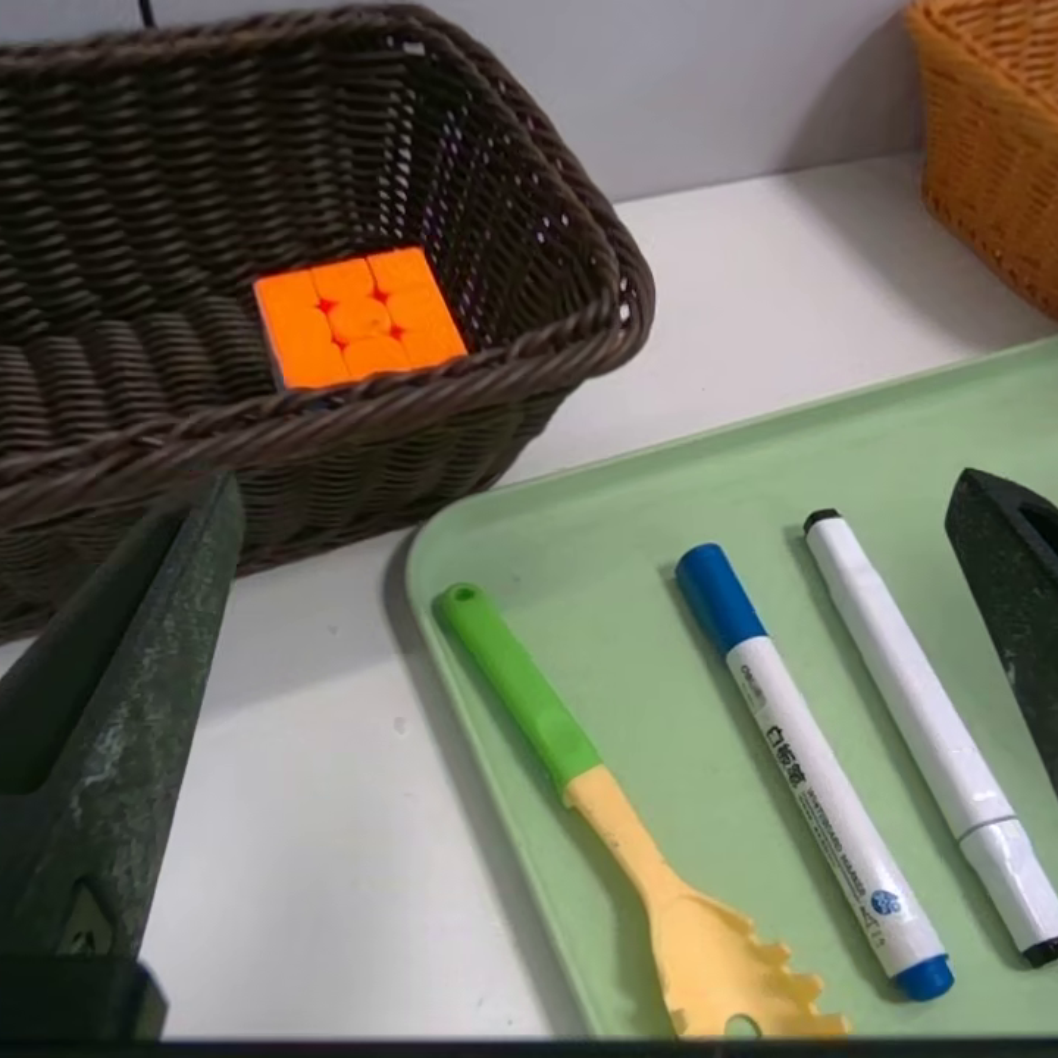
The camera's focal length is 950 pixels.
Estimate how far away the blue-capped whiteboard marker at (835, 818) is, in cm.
26.3
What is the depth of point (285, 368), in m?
0.282
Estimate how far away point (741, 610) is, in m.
0.299
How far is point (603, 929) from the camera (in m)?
0.253
